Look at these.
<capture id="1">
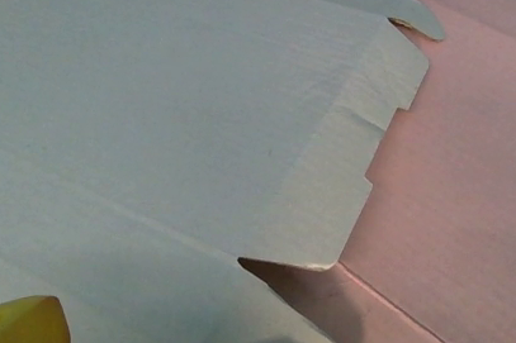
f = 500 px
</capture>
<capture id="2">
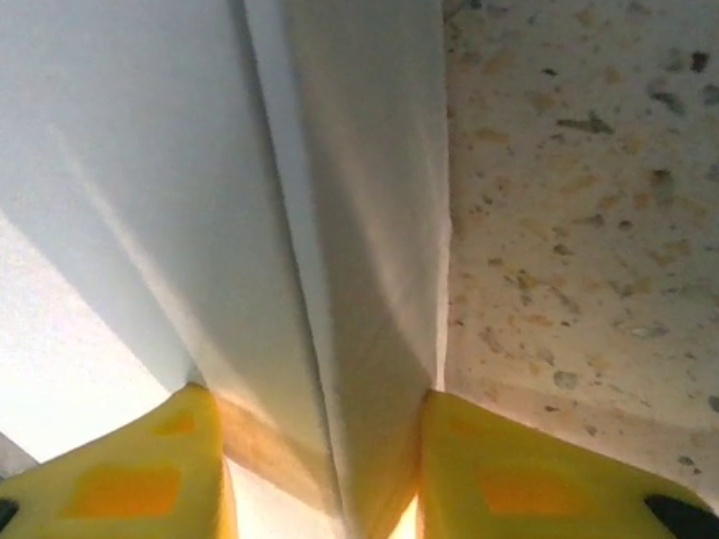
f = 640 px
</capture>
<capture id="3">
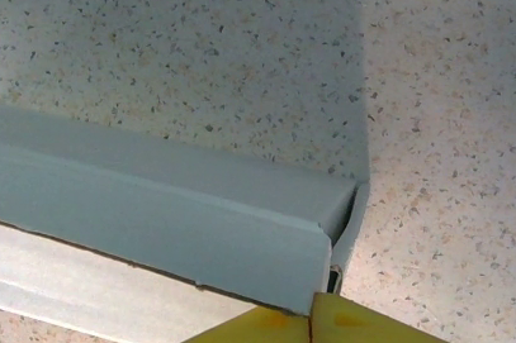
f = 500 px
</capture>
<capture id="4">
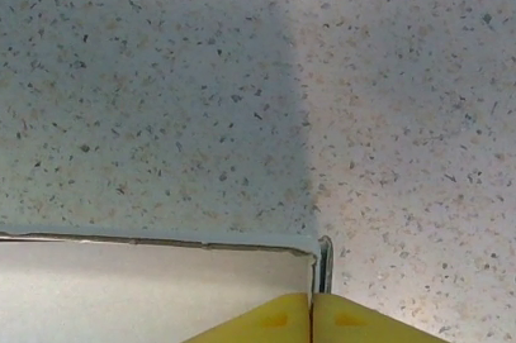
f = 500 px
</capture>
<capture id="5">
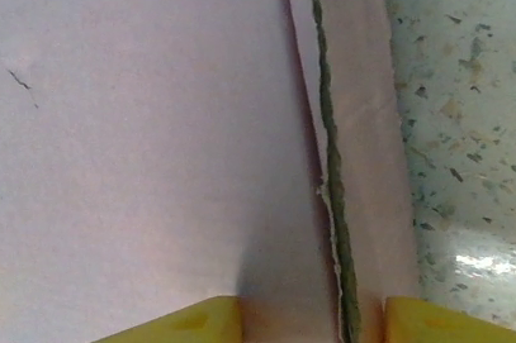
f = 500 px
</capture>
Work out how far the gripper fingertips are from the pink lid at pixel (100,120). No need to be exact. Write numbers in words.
Six centimetres
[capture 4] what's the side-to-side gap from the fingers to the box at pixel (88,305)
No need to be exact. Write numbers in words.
Ten centimetres left
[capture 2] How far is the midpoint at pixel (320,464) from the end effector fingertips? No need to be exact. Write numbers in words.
One centimetre
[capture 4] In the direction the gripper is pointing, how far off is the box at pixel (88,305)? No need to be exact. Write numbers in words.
Ten centimetres
